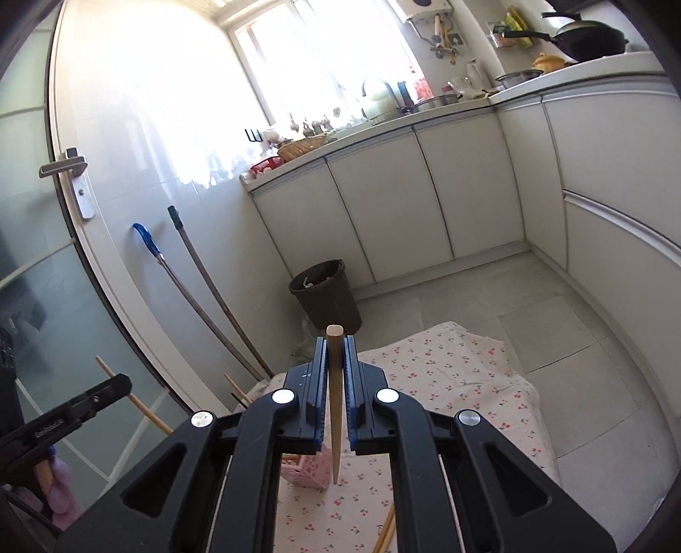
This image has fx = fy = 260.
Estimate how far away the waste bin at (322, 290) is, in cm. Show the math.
Real size: about 21.6 cm
Edge pixels: (303, 308), (352, 293)
Size in the image = sqrt((352 - 303)^2 + (308 - 293)^2) = 51 px
Distance from the camera = focal length * real size / size in the image = 260 * 21.6 / 51 = 110.1 cm
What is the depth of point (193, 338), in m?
0.68
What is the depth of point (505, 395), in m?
0.35
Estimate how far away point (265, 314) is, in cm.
106.0
